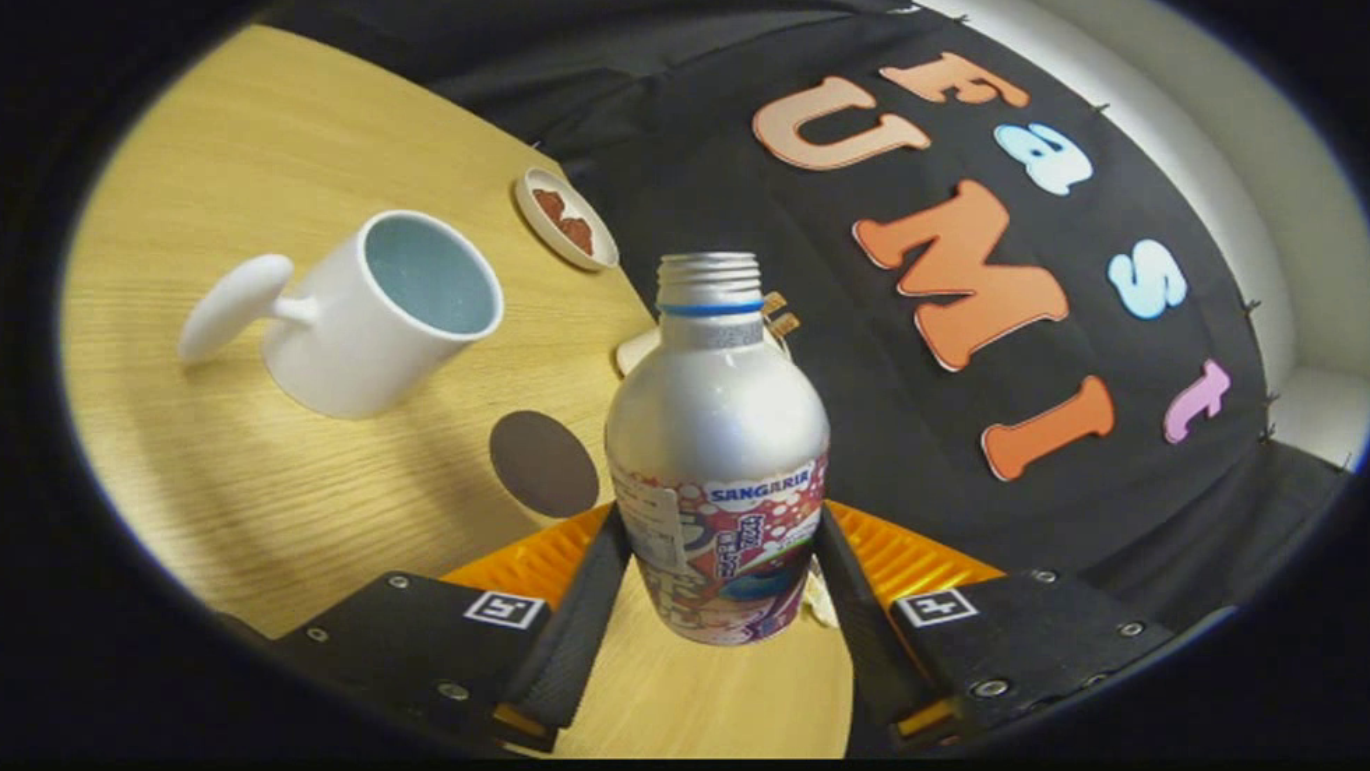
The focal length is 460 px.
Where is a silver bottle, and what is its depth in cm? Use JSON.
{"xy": [714, 430], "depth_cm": 10.3}
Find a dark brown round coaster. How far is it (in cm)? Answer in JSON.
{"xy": [543, 463], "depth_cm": 28.2}
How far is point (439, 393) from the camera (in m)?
0.227
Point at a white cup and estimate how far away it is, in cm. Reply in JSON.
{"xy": [376, 319], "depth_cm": 11.8}
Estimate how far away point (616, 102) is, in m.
0.792
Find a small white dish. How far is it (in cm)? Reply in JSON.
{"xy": [566, 219], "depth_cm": 53.9}
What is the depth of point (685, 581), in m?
0.117
